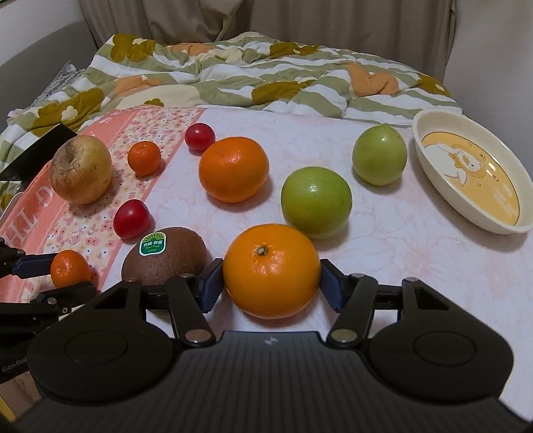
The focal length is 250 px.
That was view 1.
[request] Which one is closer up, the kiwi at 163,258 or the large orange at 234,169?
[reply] kiwi
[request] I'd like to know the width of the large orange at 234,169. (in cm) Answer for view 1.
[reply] 5.7
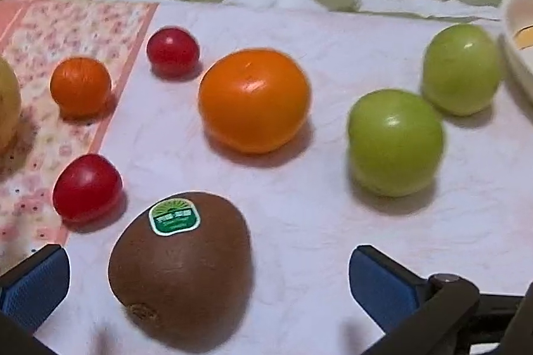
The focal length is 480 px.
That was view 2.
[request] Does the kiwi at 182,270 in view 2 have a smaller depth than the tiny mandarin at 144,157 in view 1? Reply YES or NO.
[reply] YES
